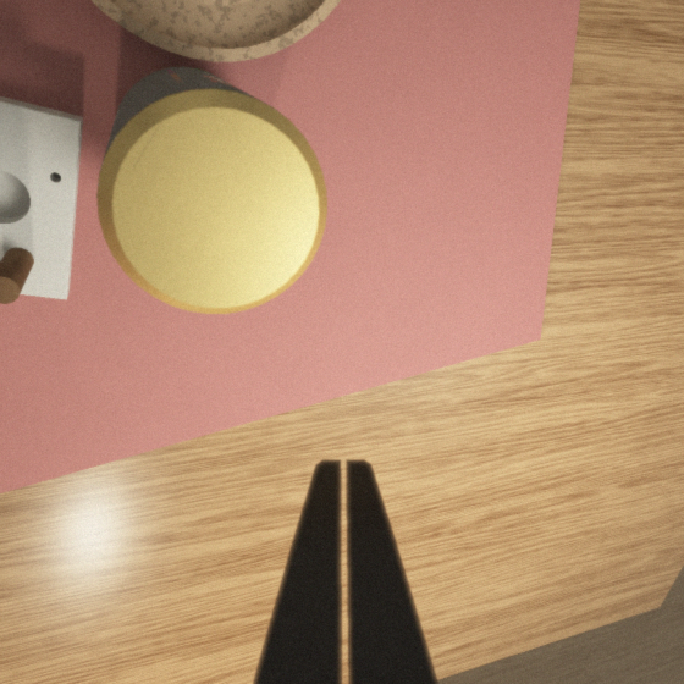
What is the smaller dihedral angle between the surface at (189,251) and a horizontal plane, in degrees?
~0 deg
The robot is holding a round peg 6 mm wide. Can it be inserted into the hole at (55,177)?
no
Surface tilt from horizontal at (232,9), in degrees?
~15 deg
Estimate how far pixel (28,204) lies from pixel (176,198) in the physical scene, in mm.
~137 mm
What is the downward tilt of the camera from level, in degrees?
~55 deg
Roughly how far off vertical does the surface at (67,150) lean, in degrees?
~90 deg
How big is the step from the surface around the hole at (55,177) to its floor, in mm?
~9 mm
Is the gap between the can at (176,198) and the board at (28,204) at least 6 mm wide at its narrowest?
yes
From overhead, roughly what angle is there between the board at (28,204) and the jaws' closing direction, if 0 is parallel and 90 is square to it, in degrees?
~72 deg
